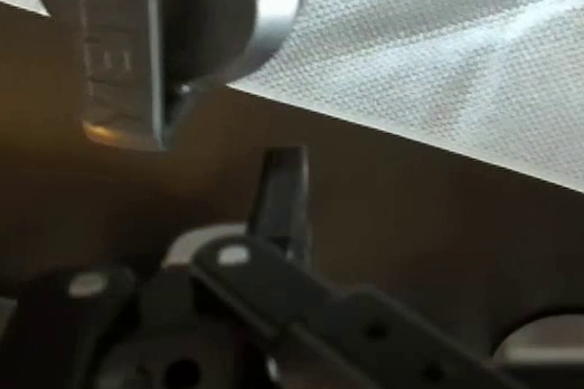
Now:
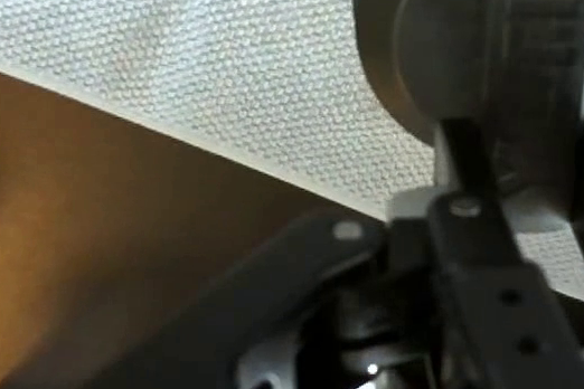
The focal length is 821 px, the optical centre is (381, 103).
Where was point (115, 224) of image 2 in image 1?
[419, 225]
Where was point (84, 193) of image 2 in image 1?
[399, 204]
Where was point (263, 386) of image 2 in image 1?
on the gripper
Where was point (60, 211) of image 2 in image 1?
[380, 219]
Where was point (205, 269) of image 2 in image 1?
[482, 254]
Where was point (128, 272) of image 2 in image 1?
[424, 261]
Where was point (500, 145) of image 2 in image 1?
moved
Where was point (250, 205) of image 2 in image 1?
[519, 201]
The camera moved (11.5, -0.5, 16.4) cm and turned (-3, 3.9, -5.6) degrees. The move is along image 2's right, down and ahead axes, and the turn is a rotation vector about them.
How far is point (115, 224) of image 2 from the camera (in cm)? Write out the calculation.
Match in image 1: (419, 225)
Lens distortion: small
Corrected for the turn = (419, 225) rotated by (3, -3.9, 5.6) degrees = (353, 182)
Parallax in x = 353 − 115 = 238 px
Pixels from centre = 353 − 381 = -28 px
Depth = (focal length × move right − pixels from centre × move ahead) ÷ parallax = (821 × 11.5 − (-28) × 16.4) ÷ 238 = (9441.5 − (-459.2)) ÷ 238 = 9900.7 ÷ 238 = 41.6 cm
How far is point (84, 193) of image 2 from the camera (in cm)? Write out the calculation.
Match in image 1: (399, 204)
Lens distortion: small
Corrected for the turn = (399, 204) rotated by (3, -3.9, 5.6) degrees = (335, 159)
Parallax in x = 335 − 84 = 251 px
Pixels from centre = 335 − 381 = -46 px
Depth = (focal length × move right − pixels from centre × move ahead) ÷ parallax = (821 × 11.5 − (-46) × 16.4) ÷ 251 = (9441.5 − (-754.4)) ÷ 251 = 10195.9 ÷ 251 = 40.6 cm
